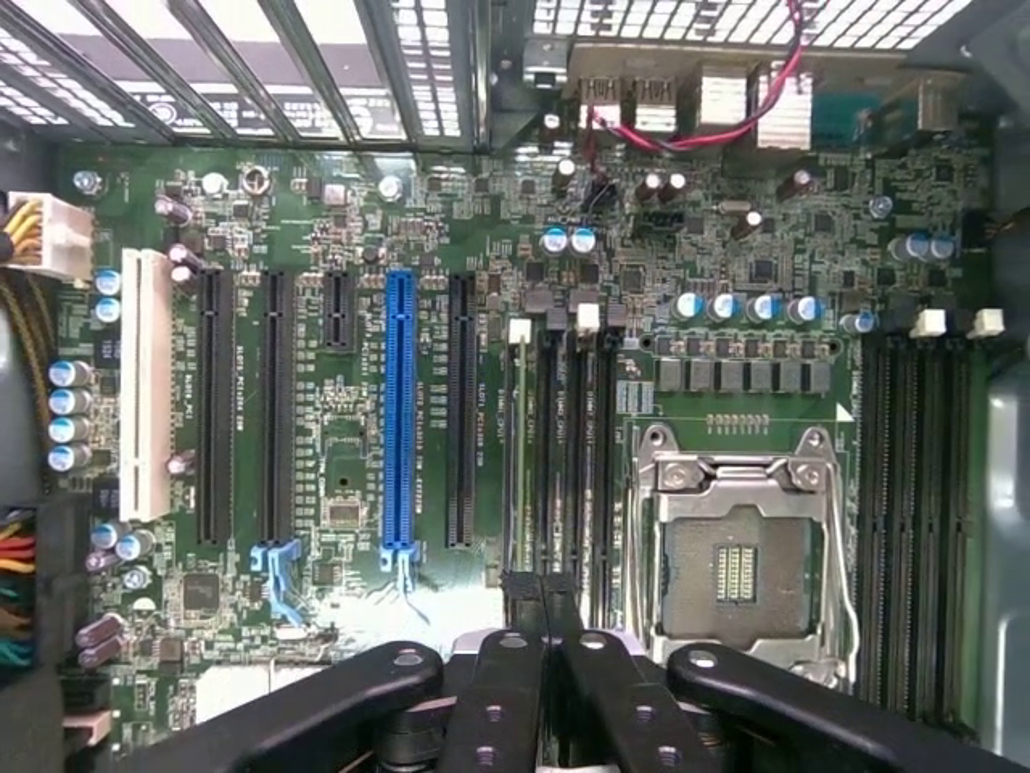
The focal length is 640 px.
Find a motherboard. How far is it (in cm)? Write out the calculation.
Location: (398, 382)
Endpoints: (72, 449), (866, 443)
Size in the image = sqrt((866 - 72)**2 + (449 - 443)**2) = 794 px
Actual size ~ 27.1 cm
Distance = focal length * actual size / size in the image = 640 * 27.1 / 794 = 21.8 cm
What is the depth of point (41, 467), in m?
0.209
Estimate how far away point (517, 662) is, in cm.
10.0
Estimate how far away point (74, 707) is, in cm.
21.0
